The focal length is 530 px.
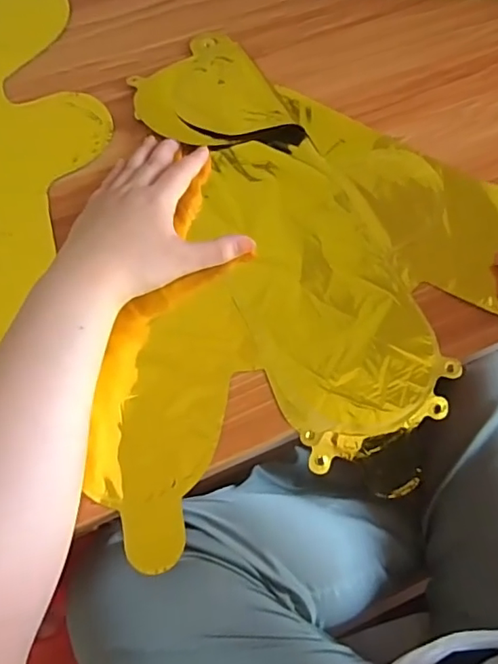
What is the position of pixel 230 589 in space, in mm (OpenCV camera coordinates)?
(-14, 222, 476)

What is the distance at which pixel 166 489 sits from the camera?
357mm

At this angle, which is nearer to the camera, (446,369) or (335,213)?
(446,369)

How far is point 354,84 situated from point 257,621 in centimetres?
49.3

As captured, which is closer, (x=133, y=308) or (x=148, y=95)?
(x=133, y=308)

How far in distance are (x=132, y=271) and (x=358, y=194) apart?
0.192 m

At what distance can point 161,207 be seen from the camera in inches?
15.85

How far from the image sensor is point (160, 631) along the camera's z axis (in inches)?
17.54

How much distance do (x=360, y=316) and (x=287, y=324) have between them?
0.054m

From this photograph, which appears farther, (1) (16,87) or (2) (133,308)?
(1) (16,87)

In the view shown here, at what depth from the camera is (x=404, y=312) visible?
38.3 centimetres

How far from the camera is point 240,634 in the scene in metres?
0.467

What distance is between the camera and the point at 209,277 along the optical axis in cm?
41.8

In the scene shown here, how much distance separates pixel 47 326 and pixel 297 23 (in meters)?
0.388

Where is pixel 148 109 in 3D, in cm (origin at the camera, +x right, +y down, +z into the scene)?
(-8.8, -20.0, 47.3)

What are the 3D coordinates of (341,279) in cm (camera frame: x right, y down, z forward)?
(7.2, -4.1, 39.7)

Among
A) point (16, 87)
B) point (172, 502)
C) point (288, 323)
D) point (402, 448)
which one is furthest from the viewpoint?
point (402, 448)

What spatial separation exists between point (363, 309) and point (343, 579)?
288 mm

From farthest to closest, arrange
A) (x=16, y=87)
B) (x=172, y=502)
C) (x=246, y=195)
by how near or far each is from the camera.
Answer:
(x=16, y=87), (x=246, y=195), (x=172, y=502)

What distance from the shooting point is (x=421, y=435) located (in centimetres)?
58.4

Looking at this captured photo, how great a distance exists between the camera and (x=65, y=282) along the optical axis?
1.189 feet

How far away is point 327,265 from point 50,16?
15.65 inches

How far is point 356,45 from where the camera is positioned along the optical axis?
19.29 inches
